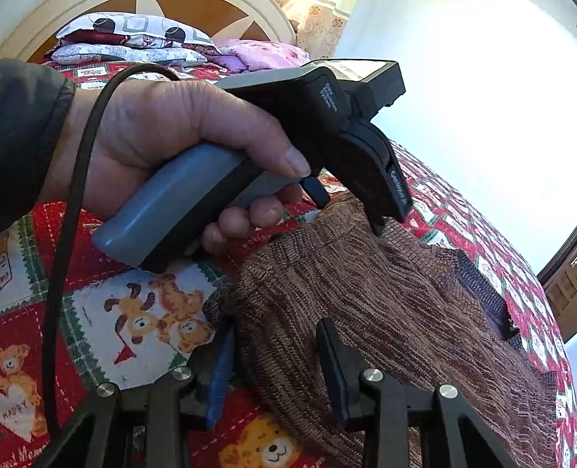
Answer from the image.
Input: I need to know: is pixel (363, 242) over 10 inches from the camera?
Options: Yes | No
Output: No
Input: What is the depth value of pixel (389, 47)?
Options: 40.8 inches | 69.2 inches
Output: 69.2 inches
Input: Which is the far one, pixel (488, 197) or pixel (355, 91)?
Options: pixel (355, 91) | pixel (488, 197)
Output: pixel (488, 197)
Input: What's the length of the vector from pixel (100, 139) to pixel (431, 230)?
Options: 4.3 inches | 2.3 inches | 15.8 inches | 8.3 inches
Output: 15.8 inches
